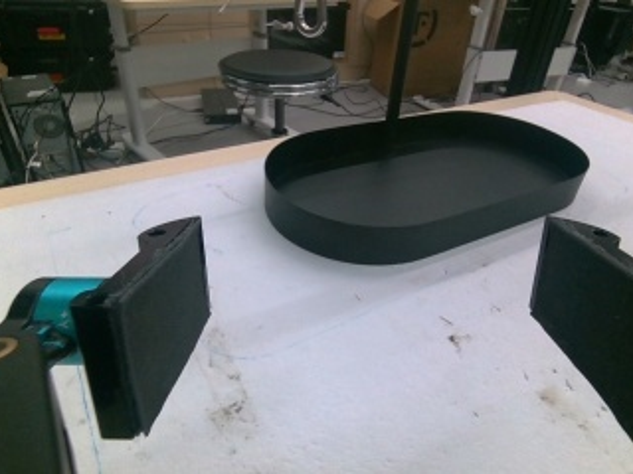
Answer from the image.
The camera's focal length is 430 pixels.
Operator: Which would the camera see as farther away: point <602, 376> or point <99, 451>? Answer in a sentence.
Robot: Point <99, 451> is deeper.
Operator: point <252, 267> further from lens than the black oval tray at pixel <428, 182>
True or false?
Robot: false
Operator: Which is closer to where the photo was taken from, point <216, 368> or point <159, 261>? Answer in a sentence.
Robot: It looks like point <159, 261> is nearer.
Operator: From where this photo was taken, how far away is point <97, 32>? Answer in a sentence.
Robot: That's 2191 mm.
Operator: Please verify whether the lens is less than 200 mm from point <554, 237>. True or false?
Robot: true
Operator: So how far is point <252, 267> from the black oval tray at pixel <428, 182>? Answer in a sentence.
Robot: It comes to 185 mm.
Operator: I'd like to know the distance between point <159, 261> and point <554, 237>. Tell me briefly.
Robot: Estimated: 85 mm.
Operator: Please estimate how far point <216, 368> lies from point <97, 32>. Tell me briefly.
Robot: Best guess: 2497 mm.
